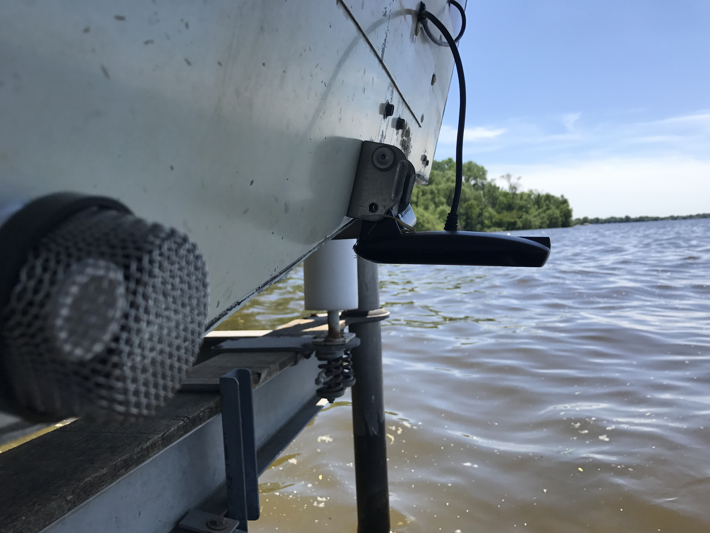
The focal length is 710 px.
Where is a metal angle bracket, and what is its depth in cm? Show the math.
Pixel: (266, 345)
Endpoints: (212, 347), (312, 343)
Apparent size = sqrt((312 - 212)^2 + (347 - 343)^2) = 100 px
Physical size ≈ 16.5 cm
Distance = focal length * physical size / apparent size = 710 * 16.5 / 100 = 117.2 cm
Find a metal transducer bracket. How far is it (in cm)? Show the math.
Pixel: (381, 183)
Endpoints: (370, 221), (391, 145)
Apparent size = sqrt((391 - 370)^2 + (221 - 145)^2) = 79 px
Physical size ≈ 9.3 cm
Distance = focal length * physical size / apparent size = 710 * 9.3 / 79 = 83.6 cm
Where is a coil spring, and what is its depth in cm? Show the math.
Pixel: (330, 376)
Endpoints: (330, 354), (330, 402)
Apparent size = 402 - 354 = 48 px
Physical size ≈ 8.3 cm
Distance = focal length * physical size / apparent size = 710 * 8.3 / 48 = 122.8 cm
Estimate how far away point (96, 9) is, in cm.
51.6
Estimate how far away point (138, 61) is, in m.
0.535
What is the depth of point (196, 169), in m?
0.580
